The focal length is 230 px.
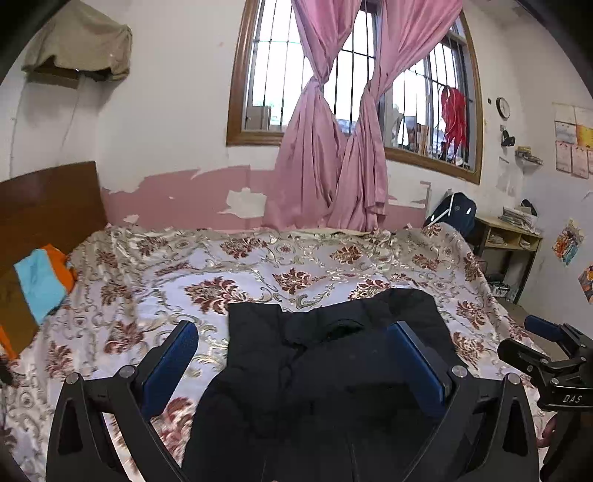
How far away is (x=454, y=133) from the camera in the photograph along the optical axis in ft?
3.625

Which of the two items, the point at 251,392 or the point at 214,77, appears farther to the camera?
the point at 214,77

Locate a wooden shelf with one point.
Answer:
[511,241]

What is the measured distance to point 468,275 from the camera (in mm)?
816

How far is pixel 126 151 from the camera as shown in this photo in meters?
0.978

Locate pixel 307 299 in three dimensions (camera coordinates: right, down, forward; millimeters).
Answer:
(40, 115, 626)

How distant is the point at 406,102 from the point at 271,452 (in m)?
1.640

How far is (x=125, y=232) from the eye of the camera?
0.952 m

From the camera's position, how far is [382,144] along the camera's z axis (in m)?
1.073

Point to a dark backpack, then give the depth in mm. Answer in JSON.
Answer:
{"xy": [454, 213], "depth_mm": 1100}

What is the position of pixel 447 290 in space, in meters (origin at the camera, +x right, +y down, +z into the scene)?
(0.637, 0.133, 0.779)

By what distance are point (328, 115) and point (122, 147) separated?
119.7 cm

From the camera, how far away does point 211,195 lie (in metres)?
1.159

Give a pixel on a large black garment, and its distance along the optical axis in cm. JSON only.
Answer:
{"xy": [333, 363], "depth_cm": 32.8}

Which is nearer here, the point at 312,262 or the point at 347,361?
the point at 347,361

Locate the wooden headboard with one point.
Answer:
(48, 200)

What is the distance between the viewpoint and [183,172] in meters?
1.090

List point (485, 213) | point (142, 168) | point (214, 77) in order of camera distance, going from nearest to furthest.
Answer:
1. point (214, 77)
2. point (142, 168)
3. point (485, 213)

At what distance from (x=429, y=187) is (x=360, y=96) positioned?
0.707m

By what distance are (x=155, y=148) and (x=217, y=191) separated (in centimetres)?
46.7

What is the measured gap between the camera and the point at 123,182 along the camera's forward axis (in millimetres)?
1051

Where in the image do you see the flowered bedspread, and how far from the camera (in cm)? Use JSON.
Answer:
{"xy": [259, 267], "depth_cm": 75.5}
